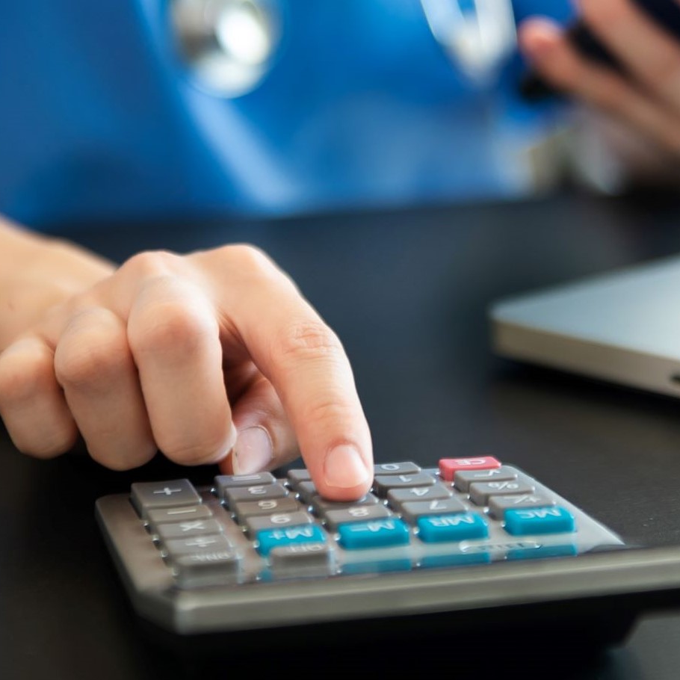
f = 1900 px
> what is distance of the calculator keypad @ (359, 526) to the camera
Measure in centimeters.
Roughly 44 cm.
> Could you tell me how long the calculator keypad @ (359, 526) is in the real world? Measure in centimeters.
That's around 11 cm.
